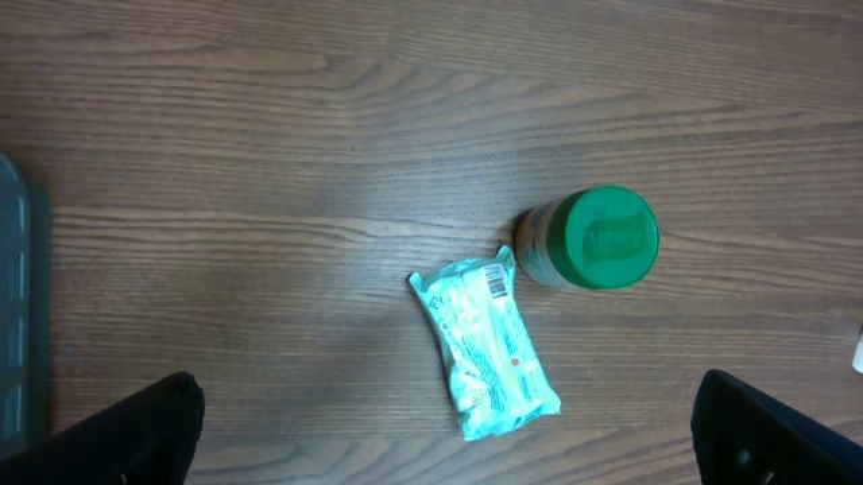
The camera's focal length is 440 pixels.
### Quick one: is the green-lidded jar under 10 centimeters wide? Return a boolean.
True

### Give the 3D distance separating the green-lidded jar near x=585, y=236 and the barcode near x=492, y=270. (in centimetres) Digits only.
7.6

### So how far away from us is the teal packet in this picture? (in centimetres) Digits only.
30.9

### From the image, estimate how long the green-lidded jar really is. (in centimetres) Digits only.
9.8

